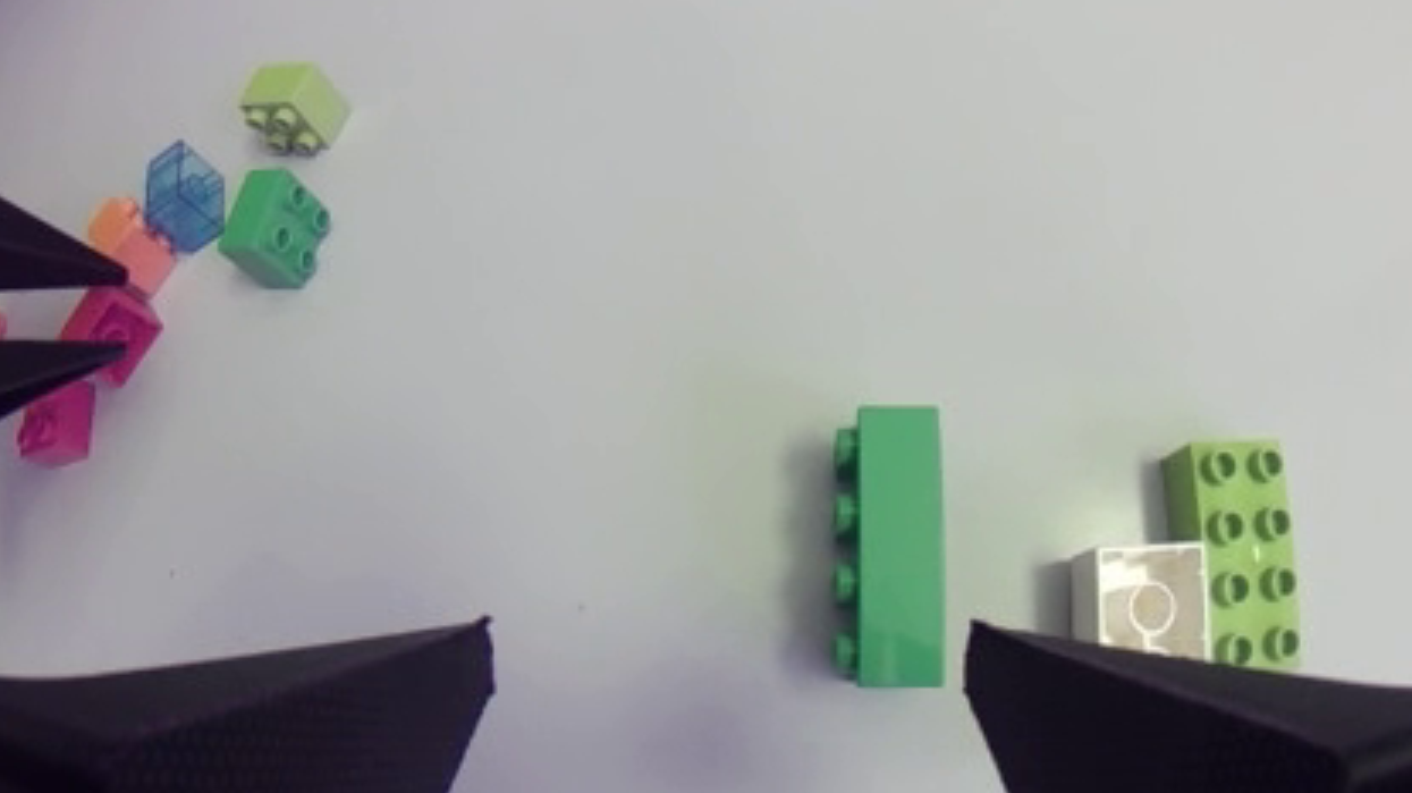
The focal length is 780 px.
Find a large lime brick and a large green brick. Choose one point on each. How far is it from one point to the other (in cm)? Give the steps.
Large lime brick: at (1246, 536), depth ~ 16.8 cm
Large green brick: at (893, 539), depth ~ 16.5 cm
Gap across the image ~ 9.7 cm
Depth gap = 16.8 - 16.5 = 0.3 cm
Distance = sqrt(gap across the image**2 + depth gap**2) = sqrt(9.7**2 + 0.3**2) = 9.7 cm
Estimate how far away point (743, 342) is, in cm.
21.3
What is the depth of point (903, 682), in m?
0.157
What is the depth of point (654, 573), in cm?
19.9
